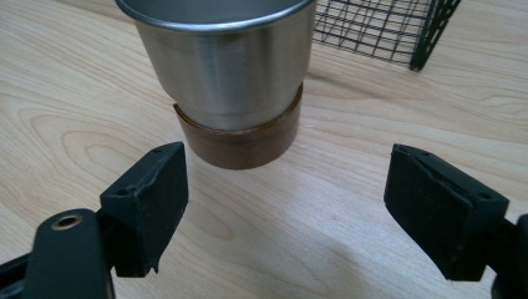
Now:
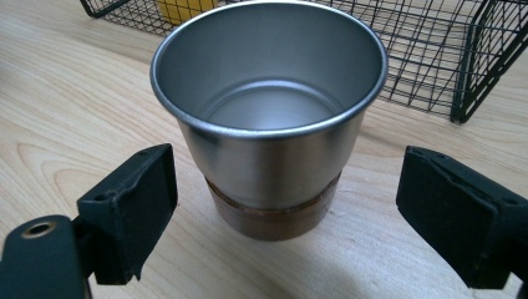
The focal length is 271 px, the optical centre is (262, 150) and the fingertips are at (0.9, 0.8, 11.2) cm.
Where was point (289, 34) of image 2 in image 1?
out of view
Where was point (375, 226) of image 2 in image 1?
[334, 155]
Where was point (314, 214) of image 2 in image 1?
[279, 138]
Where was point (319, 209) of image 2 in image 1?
[281, 135]
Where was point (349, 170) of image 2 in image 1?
[312, 110]
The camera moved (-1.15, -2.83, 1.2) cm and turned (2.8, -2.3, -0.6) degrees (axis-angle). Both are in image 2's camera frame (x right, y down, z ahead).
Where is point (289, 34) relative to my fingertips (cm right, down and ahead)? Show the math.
Match in image 1: out of view, so can't triangulate
Depth ≈ 12.0 cm
Right of the camera = (x - centre x) * depth / focal length = (289 - 262) * 12.0 / 271 = 1.2 cm
Down from the camera = (y - centre y) * depth / focal length = (34 - 150) * 12.0 / 271 = -5.1 cm
From the fingertips = (right, down, depth) - fingertips = (1.2, -5.1, 12.0) - (0.9, 0.8, 11.2) = (0.3, -5.9, 0.8) cm
Between the fingers? no
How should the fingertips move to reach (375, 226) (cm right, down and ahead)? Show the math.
Match in image 1: (334, 155)
Lens distortion: small
Corrected for the turn = (334, 155) rotated by (-2.8, 2.3, 0.6) degrees = (346, 169)
Disparity in y = 169 - 226 = -57 px
Pixels from centre = 169 - 150 = 19 px
Depth = (focal length * move down - pixels from centre * move ahead) / disparity = (271 * (-2.83) - 19 * 1.2) / (-57) = (-766.93 - 22.8) / (-57) = -789.73 / (-57) = 13.9 cm
Right of the camera = (x - centre x) * depth / focal length = (375 - 262) * 13.9 / 271 = 5.8 cm
Down from the camera = (y - centre y) * depth / focal length = (226 - 150) * 13.9 / 271 = 3.9 cm
From the fingertips = (right, down, depth) - fingertips = (5.8, 3.9, 13.9) - (0.9, 0.8, 11.2) = (4.9, 3.1, 2.7) cm
Between the fingers? no
